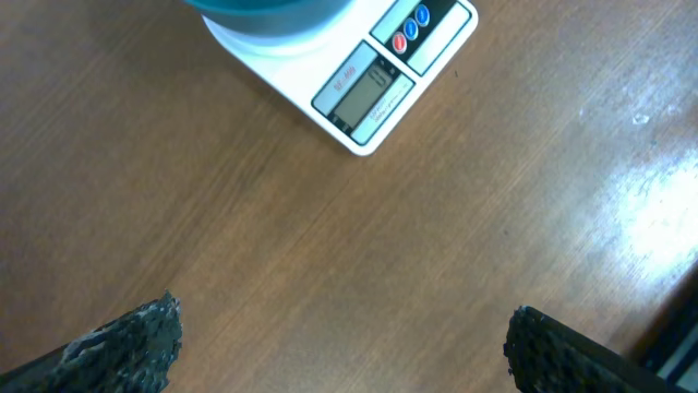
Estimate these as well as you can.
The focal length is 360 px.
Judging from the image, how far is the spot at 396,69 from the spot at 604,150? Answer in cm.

approximately 18.1 centimeters

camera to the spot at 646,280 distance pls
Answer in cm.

approximately 27.4 centimeters

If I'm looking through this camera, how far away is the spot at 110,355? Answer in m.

approximately 0.068 meters

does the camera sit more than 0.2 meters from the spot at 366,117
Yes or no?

yes

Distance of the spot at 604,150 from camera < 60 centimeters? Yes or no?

yes

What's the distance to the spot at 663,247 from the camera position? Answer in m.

approximately 0.275 meters

